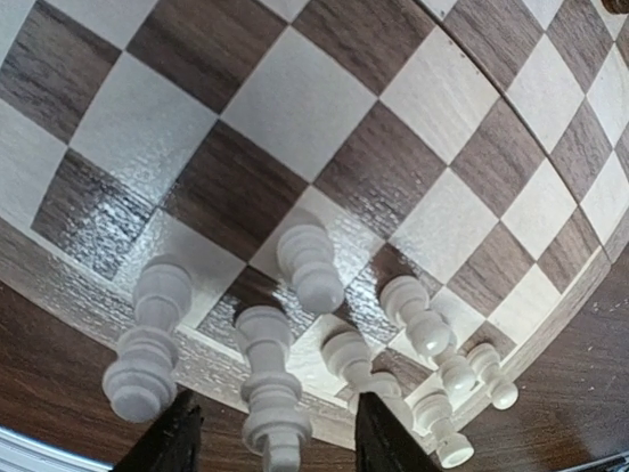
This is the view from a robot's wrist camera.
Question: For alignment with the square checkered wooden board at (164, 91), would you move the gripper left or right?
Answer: Left

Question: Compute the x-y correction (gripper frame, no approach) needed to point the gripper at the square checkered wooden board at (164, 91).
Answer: 3cm left, then 8cm up

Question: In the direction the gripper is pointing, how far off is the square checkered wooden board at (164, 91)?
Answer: 3cm

